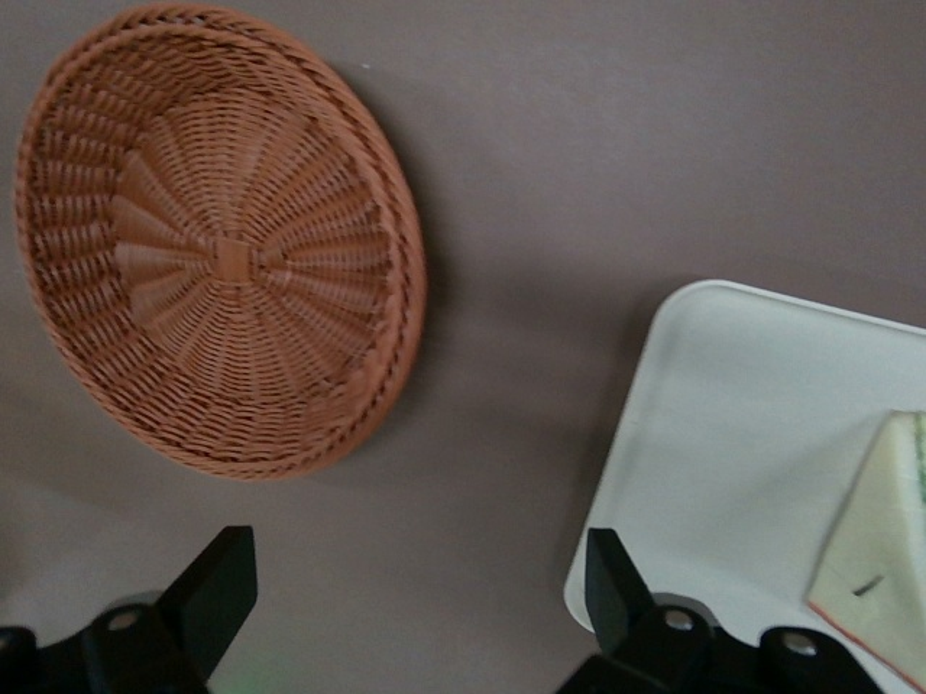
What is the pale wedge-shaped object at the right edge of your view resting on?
The white tray
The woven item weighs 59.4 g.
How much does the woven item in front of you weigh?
It weighs 59.4 g.
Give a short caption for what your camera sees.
Tabletop view between two black fingers
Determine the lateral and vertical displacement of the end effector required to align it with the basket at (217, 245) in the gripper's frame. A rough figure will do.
Shift 6 inches left and 4 inches up.
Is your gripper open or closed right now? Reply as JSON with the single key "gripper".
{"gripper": "open"}
